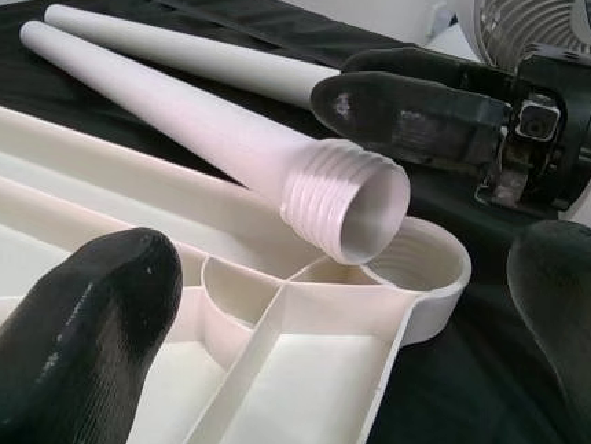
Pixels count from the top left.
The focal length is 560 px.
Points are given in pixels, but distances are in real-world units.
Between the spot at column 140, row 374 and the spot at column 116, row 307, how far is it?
1.6cm

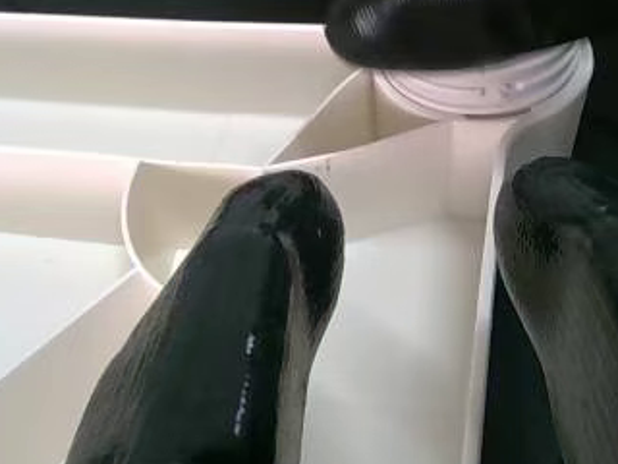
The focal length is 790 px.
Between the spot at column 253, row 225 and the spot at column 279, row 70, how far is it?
12.1cm

